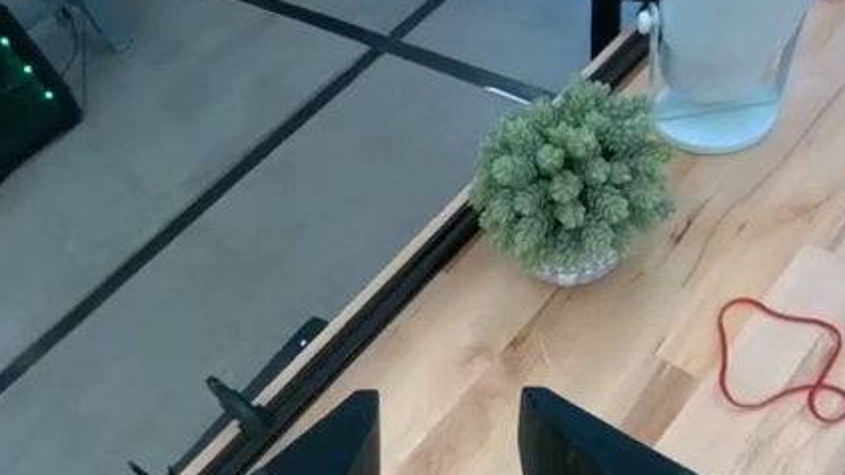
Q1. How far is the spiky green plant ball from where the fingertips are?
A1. 35.0 centimetres

